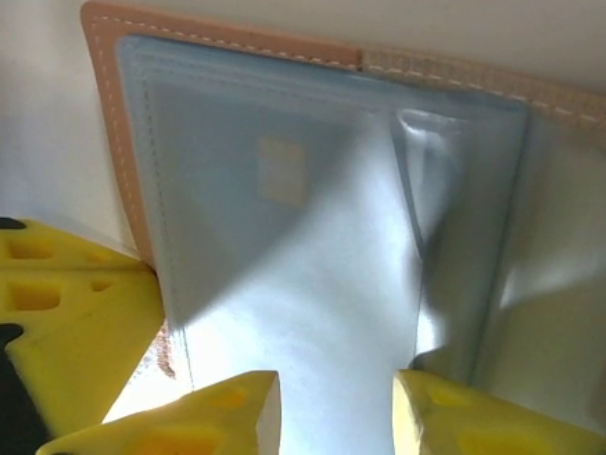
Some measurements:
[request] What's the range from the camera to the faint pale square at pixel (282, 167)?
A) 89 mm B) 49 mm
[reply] A
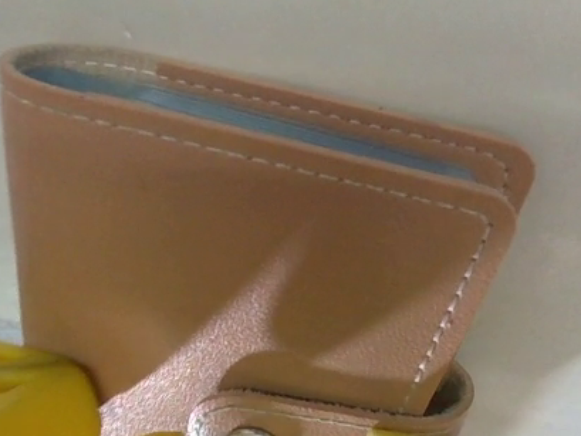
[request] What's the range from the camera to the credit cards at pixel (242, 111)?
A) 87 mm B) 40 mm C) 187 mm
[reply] A
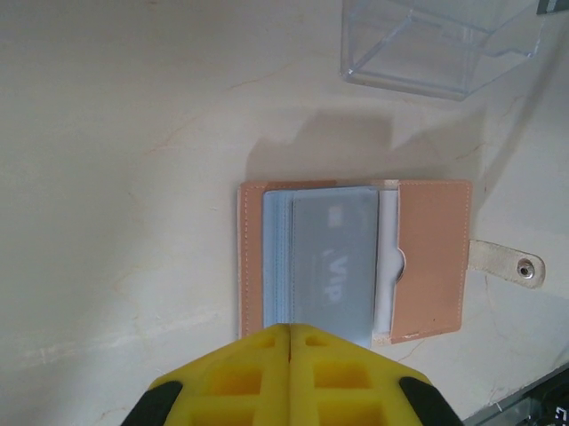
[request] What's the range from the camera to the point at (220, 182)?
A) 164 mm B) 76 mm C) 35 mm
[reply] A
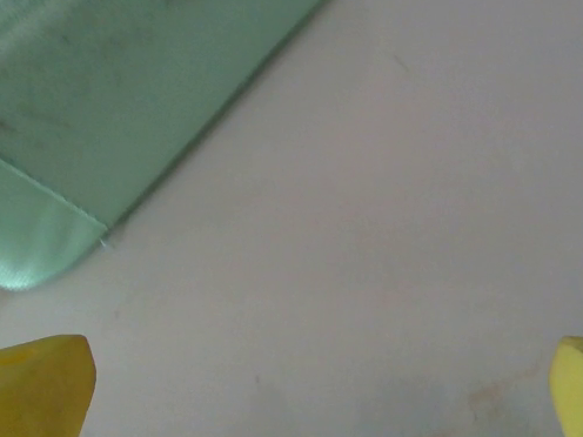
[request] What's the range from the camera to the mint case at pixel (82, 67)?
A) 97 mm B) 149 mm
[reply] B
